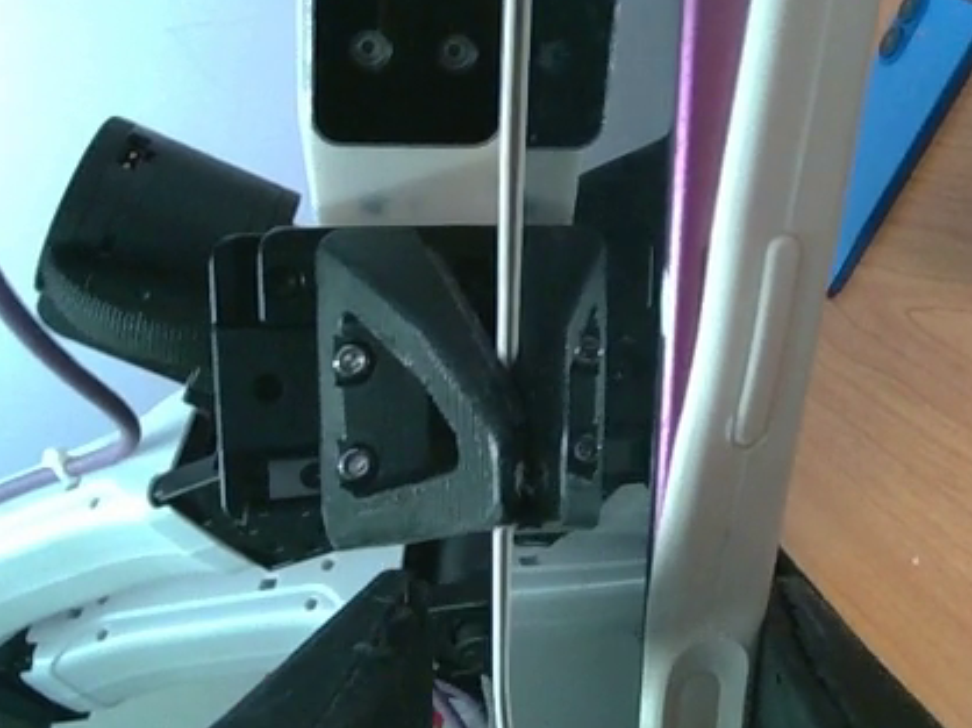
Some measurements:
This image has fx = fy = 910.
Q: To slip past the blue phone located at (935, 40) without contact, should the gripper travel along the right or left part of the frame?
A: left
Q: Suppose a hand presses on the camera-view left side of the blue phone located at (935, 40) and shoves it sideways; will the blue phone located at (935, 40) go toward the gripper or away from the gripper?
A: away from the gripper
